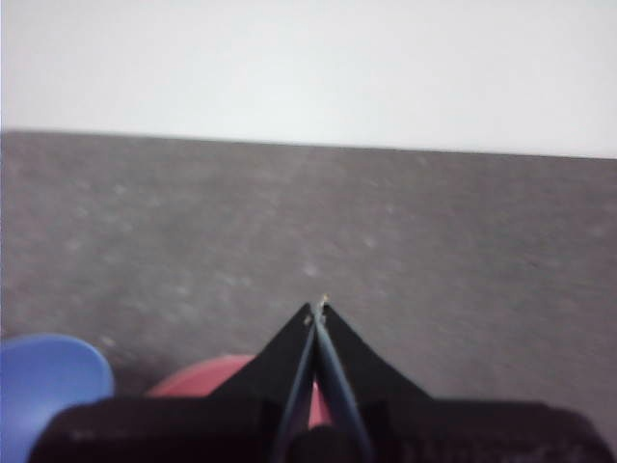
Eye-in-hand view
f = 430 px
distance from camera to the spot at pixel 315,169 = 71.9 centimeters
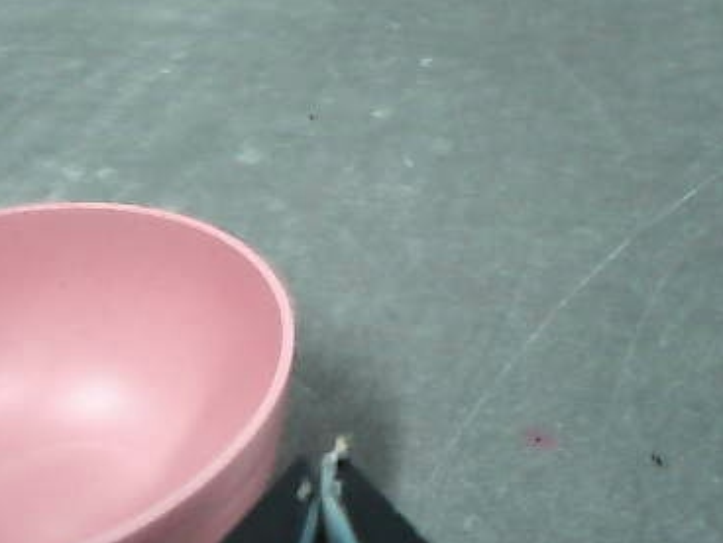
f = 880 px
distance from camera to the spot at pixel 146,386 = 27.1 centimeters
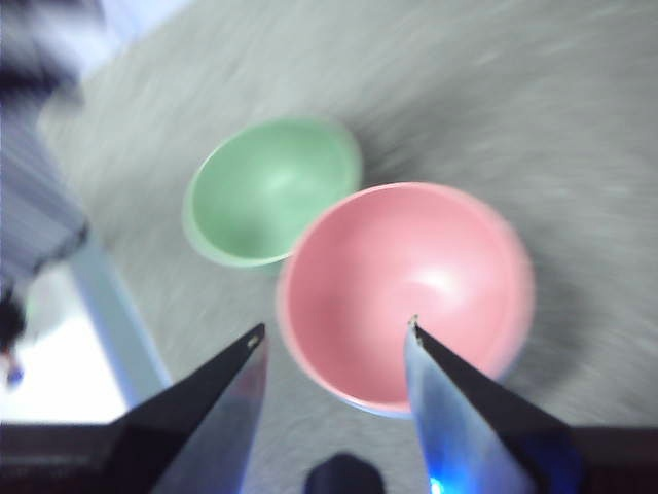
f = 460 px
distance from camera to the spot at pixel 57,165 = 60.2 centimeters
